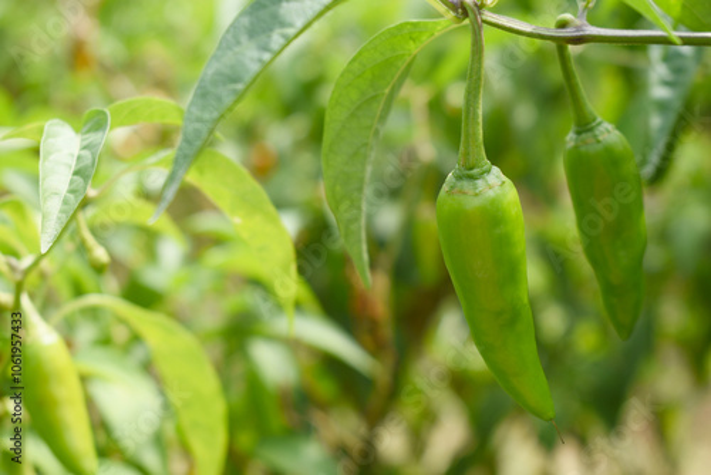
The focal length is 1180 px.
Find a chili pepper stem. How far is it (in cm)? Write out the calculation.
Pixel: (573, 80)
Edge pixels: (560, 16), (583, 127)
Apparent size = √((583 − 560)² + (127 − 16)²) = 113 px
True size ≈ 3.2 cm
Distance from the camera = focal length × true size ÷ apparent size = 1180 × 3.2 ÷ 113 = 33.4 cm
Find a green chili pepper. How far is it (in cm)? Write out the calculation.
Pixel: (605, 202)
Edge pixels: (568, 14), (630, 333)
Apparent size = √((630 − 568)² + (333 − 14)²) = 325 px
True size ≈ 9.2 cm
Distance from the camera = focal length × true size ÷ apparent size = 1180 × 9.2 ÷ 325 = 33.4 cm
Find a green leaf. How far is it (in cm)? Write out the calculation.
Pixel: (366, 123)
Edge pixels: (363, 279), (394, 26)
Apparent size = √((394 − 363)² + (279 − 26)²) = 255 px
True size ≈ 7.2 cm
Distance from the camera = focal length × true size ÷ apparent size = 1180 × 7.2 ÷ 255 = 33.3 cm
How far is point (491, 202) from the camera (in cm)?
29.7
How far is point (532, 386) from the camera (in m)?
0.314
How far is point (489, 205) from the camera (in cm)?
29.7
